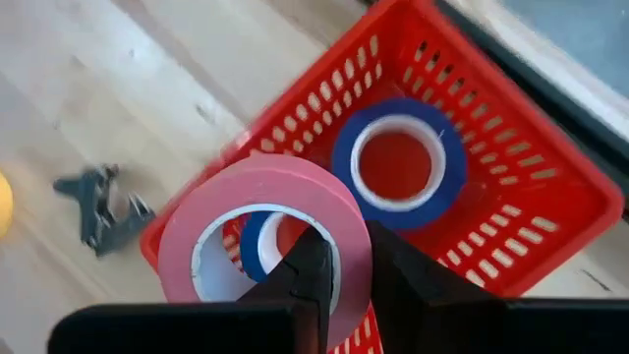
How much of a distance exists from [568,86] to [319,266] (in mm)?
154

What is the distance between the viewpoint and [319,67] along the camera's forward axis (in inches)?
4.66

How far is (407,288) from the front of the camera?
0.07 m

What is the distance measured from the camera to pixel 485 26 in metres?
0.16

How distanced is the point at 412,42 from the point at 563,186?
3.17 inches

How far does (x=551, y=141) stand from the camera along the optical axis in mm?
109

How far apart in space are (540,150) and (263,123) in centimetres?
10.4

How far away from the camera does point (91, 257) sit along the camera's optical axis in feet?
0.66

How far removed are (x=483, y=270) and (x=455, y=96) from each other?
0.237 ft

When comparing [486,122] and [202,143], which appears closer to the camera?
[486,122]

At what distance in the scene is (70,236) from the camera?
0.674 ft

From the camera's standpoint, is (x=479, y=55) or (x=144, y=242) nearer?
(x=479, y=55)

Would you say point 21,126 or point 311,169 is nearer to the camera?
point 311,169

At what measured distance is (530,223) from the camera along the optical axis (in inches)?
4.99

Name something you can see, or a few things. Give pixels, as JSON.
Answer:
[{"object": "pink tape", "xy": [262, 239]}]

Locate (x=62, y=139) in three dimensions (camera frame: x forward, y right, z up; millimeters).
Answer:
(207, -168, 26)

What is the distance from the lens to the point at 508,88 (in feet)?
0.36

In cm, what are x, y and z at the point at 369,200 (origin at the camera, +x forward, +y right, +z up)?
(14.1, 2.2, -1.0)
